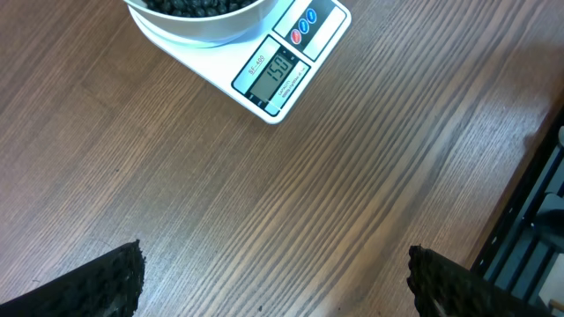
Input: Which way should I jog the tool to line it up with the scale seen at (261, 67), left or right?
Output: left
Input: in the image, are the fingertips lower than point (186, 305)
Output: no
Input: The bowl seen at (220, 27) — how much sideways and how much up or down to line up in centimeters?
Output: left by 4.6, up by 6.7
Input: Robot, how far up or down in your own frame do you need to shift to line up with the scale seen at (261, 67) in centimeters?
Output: up by 2.9
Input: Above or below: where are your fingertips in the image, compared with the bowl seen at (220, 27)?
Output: below
